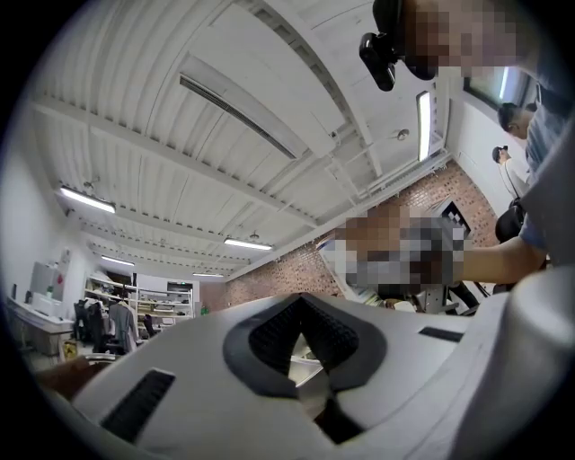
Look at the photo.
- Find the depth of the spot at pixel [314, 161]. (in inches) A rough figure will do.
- Maybe 73 inches.
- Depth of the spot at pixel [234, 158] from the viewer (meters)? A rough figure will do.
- Roughly 1.56 meters.
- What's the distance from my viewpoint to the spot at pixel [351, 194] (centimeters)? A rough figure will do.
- It's roughly 254 centimeters from the lens.
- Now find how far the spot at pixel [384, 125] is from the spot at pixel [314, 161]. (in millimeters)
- It's about 1145 millimeters.
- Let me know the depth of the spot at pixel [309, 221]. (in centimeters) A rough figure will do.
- Roughly 308 centimeters from the viewpoint.
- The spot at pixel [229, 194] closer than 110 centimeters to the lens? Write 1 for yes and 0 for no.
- 0
